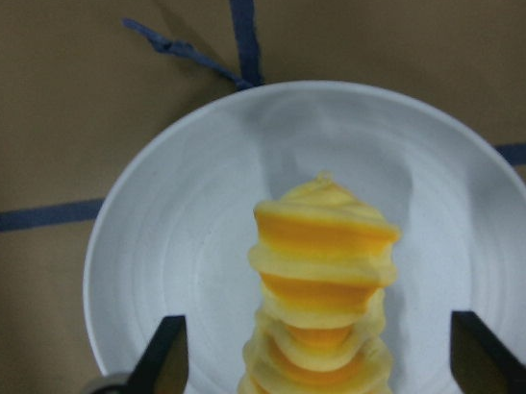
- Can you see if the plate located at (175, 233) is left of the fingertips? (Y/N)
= Y
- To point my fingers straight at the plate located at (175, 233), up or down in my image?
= up
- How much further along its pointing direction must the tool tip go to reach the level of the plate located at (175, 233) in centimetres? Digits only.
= 5.0
